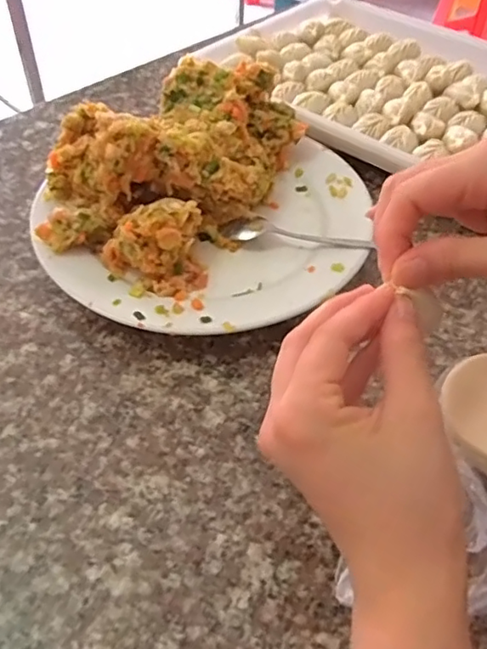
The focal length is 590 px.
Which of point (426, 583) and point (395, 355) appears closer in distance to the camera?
point (426, 583)

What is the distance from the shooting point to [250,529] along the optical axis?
30.9 centimetres

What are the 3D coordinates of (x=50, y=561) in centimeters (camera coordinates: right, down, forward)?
(-9.3, 11.4, 29.7)

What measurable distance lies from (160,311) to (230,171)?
0.388ft

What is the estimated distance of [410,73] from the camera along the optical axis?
547 millimetres

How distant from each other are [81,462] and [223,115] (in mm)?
263

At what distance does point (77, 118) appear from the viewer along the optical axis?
0.426 m

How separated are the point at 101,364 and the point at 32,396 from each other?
44 millimetres

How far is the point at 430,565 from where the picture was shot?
0.215m

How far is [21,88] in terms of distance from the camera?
154.9 centimetres

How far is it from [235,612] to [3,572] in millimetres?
113

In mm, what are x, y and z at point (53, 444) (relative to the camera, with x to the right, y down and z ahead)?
(-106, 66, 338)

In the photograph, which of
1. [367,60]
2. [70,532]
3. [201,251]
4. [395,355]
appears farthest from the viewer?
[367,60]

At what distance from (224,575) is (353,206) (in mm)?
278

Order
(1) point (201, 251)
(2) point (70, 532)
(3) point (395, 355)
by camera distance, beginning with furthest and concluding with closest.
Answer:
(1) point (201, 251), (2) point (70, 532), (3) point (395, 355)

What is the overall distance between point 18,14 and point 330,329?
1.420 m

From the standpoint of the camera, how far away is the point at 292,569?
0.297m

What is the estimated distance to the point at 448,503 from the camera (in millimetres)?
223

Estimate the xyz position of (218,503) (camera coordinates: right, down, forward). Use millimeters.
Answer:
(-13, 93, 318)

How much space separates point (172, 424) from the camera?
347 millimetres

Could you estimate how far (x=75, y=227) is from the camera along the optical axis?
1.326 ft

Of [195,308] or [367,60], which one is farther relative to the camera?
[367,60]

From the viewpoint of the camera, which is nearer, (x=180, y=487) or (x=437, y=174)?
(x=437, y=174)
